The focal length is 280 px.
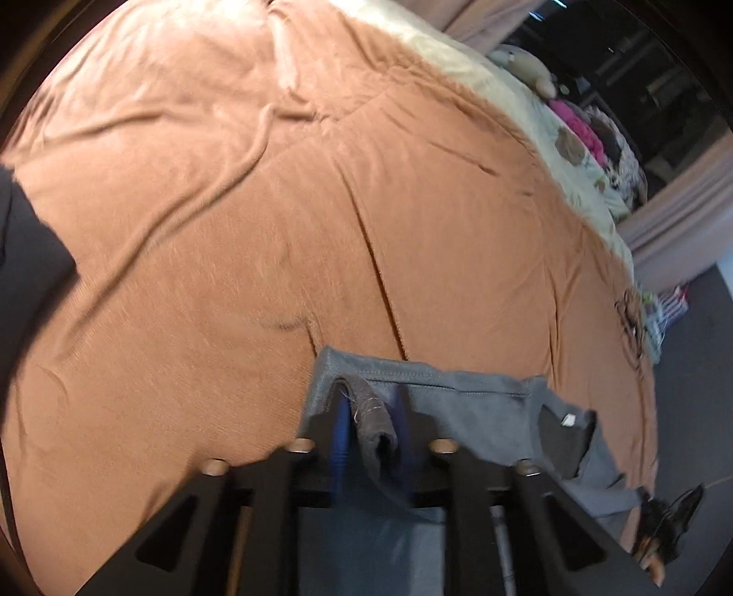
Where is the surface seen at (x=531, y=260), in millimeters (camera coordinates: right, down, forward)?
(244, -87, 365)

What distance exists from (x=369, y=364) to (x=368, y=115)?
372mm

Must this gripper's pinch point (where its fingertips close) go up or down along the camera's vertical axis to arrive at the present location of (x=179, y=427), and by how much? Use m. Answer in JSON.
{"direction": "down", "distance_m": 0.023}

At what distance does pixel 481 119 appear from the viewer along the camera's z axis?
0.47 meters

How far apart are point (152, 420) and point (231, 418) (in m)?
0.05

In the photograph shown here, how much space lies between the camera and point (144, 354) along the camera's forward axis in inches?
4.71

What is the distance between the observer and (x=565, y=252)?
0.45 metres

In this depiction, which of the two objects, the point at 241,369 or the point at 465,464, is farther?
the point at 241,369

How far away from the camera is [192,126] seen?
19.0 centimetres

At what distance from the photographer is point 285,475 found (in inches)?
2.45

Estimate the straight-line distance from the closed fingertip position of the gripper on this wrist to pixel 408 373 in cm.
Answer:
4.7

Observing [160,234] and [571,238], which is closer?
[160,234]

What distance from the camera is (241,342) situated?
0.494 feet

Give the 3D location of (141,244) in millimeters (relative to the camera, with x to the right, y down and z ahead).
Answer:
(-151, -49, 137)

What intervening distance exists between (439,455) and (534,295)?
13.29 inches

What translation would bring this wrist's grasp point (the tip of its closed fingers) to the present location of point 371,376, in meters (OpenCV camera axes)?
(0.002, -0.001, 0.028)

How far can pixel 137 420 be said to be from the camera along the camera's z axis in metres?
0.10

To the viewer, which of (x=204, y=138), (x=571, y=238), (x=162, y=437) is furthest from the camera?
(x=571, y=238)

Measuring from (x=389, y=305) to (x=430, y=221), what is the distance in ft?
0.42

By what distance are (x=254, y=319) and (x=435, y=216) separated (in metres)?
0.23

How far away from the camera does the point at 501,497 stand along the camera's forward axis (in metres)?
0.06

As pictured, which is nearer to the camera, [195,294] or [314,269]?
[195,294]

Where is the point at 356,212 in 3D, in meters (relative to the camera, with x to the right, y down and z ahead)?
(-0.011, -0.095, 0.239)

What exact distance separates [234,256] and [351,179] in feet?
0.49

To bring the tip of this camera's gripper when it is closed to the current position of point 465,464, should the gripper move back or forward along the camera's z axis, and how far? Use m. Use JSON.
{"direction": "back", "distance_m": 0.064}

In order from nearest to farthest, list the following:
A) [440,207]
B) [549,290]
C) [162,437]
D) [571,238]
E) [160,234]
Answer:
[162,437], [160,234], [440,207], [549,290], [571,238]

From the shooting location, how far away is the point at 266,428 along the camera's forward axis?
13.8 centimetres
